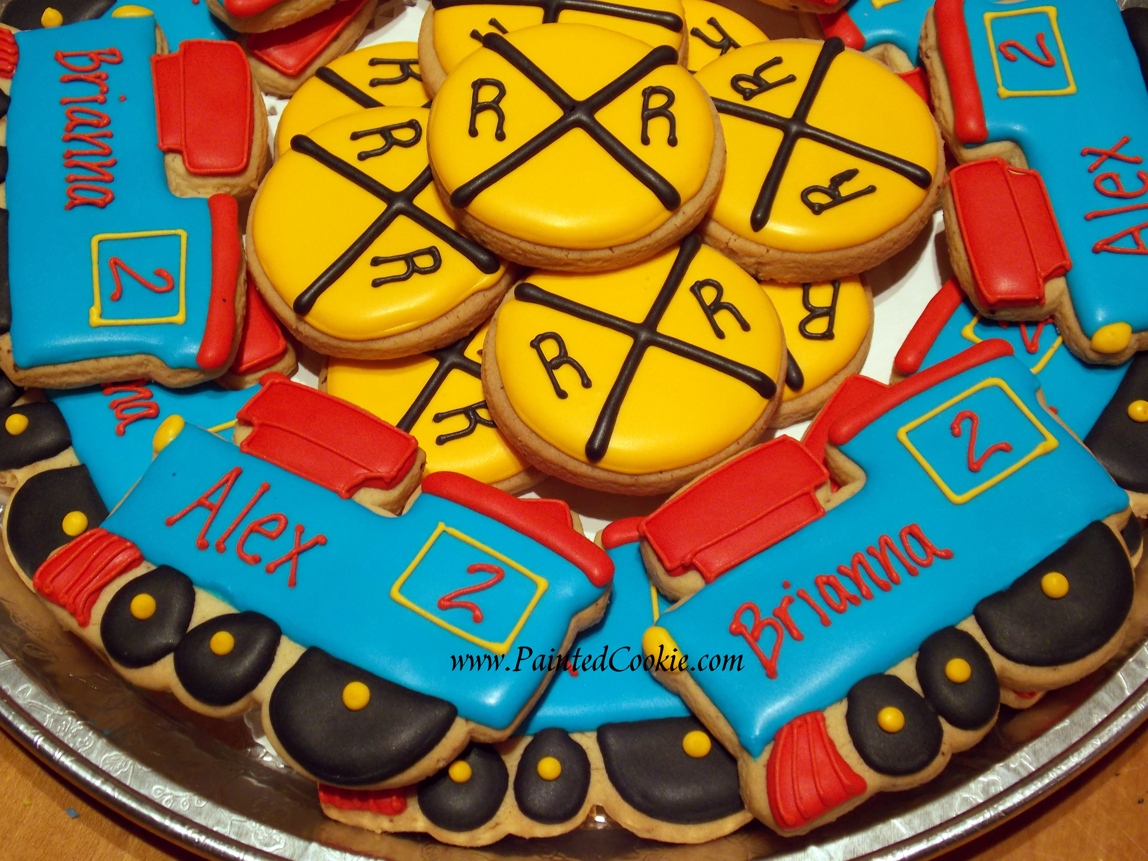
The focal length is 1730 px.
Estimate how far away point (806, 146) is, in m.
0.467
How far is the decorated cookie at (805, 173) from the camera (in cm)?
47.3
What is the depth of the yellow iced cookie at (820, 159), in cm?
47.3
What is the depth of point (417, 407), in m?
0.446
